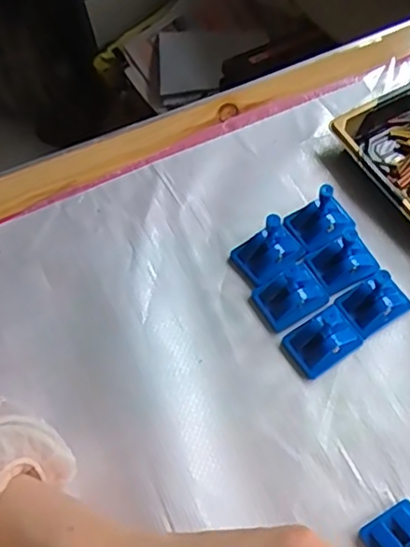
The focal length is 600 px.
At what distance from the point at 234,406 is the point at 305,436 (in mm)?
47

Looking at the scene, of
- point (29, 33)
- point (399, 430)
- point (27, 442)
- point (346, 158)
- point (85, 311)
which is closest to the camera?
point (27, 442)

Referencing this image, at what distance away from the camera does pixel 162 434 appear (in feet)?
1.210

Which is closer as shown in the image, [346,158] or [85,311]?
[85,311]

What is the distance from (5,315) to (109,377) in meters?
0.085

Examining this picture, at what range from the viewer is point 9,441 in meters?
0.310

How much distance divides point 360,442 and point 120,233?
220 millimetres

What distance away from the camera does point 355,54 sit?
0.514 m

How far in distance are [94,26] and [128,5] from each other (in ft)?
0.267

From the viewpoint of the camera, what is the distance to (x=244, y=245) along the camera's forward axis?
0.423 metres

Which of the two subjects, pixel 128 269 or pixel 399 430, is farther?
pixel 128 269

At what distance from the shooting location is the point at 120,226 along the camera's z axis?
1.461 feet

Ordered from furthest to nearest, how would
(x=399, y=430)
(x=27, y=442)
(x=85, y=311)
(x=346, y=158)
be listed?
(x=346, y=158)
(x=85, y=311)
(x=399, y=430)
(x=27, y=442)

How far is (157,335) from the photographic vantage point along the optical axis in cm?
39.8

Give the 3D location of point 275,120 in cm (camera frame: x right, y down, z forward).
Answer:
(5.9, -12.7, 48.8)

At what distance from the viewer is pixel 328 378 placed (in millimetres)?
379

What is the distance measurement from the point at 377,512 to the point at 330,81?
346 millimetres

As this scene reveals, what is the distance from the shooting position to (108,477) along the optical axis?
0.363 metres

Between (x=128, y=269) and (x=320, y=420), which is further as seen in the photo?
(x=128, y=269)

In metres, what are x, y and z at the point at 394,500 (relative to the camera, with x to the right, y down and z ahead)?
(0.110, 0.131, 0.341)

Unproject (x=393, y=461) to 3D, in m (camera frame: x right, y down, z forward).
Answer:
(0.113, 0.112, 0.351)

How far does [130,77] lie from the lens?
123.1cm

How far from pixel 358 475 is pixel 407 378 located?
2.75 inches
